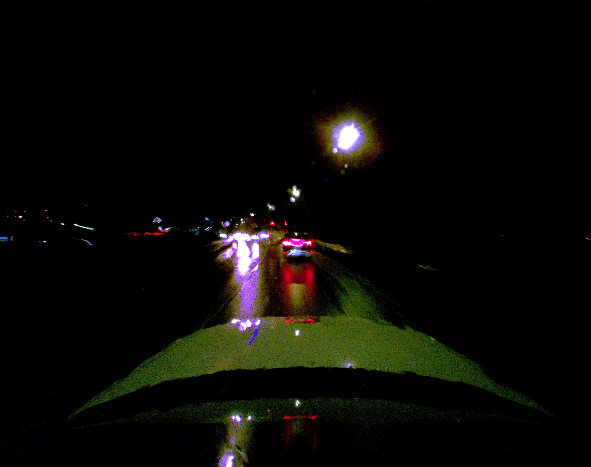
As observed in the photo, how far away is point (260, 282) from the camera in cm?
716

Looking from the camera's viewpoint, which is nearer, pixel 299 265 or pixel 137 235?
pixel 299 265

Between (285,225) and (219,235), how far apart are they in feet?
93.0

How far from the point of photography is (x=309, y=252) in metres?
11.6

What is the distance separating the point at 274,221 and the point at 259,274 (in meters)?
22.4

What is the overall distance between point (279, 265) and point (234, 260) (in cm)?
387

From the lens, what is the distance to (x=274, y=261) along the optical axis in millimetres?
11612

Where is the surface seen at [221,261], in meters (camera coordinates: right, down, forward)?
(-4.56, 1.69, 12.95)

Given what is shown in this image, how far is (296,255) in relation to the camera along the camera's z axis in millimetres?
11539

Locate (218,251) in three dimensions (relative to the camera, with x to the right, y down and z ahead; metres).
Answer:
(-6.63, 1.57, 18.00)

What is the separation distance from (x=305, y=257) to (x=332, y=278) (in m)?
4.29

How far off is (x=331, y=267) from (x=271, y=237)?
21.3 metres

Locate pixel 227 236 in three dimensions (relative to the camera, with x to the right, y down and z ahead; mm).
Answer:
(-10608, 587, 32551)

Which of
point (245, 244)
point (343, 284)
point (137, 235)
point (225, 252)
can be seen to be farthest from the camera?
point (245, 244)

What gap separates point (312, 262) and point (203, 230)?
1126 inches

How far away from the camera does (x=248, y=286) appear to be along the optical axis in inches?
261

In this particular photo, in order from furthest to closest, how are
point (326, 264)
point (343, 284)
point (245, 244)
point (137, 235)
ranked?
point (245, 244)
point (137, 235)
point (326, 264)
point (343, 284)

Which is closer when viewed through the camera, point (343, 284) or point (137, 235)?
point (343, 284)

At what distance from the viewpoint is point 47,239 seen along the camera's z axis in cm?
1139

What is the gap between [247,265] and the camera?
34.3 feet

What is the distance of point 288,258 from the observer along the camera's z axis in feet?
37.9

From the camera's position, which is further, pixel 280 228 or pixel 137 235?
pixel 280 228

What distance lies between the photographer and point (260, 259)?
1322cm
